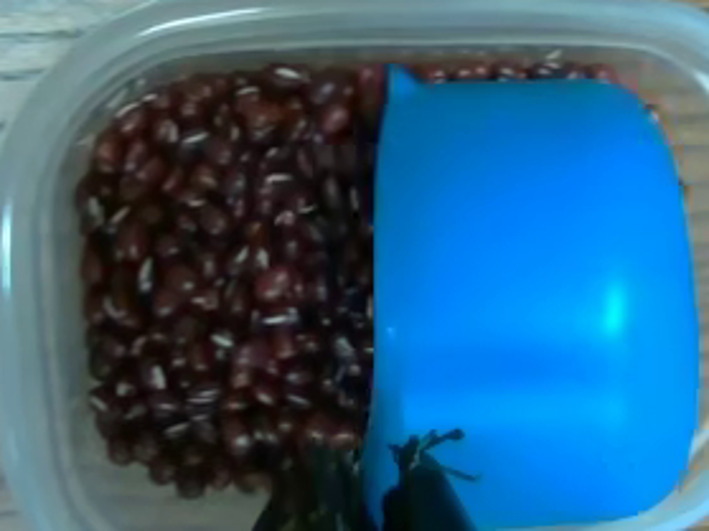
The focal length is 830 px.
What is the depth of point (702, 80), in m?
0.169
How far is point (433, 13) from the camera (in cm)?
14.3
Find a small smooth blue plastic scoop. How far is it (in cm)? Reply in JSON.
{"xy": [534, 298], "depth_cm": 11.5}
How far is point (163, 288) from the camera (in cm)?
16.0
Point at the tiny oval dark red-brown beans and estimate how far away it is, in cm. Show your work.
Location: (217, 288)
Opposite edges: (228, 75), (238, 484)
Apparent size = sqrt((238 - 228)^2 + (484 - 75)^2) = 409 px
Real size: about 8.4 cm
Distance = focal length * real size / apparent size = 830 * 8.4 / 409 = 17.0 cm
